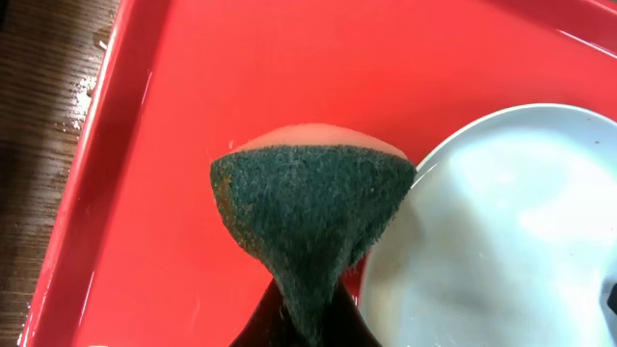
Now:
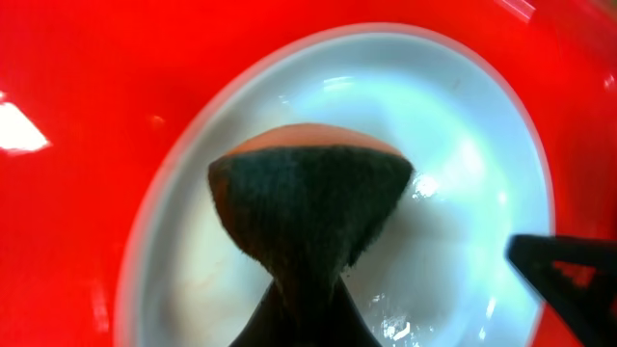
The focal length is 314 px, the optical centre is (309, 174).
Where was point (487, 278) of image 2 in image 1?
[601, 318]
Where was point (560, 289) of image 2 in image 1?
out of view
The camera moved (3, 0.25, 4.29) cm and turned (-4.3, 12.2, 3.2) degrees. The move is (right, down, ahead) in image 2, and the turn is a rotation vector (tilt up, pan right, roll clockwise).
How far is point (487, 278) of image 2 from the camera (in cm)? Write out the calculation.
In image 1: (601, 318)
Lens distortion: small
Without the rotation = (601, 318) rotated by (4.3, -12.2, -3.2) degrees = (495, 260)
Parallax in y = 260 − 278 = -18 px
Pixels from centre = 260 − 174 = 86 px
Depth = (focal length × move down − pixels from centre × move ahead) / parallax = (314 × 0.25 − 86 × 4.29) / (-18) = (78.5 − 368.94) / (-18) = -290.44 / (-18) = 16.1 cm
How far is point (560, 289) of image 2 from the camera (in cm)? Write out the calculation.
In image 1: out of view, so can't triangulate
Estimated depth ≈ 14.0 cm
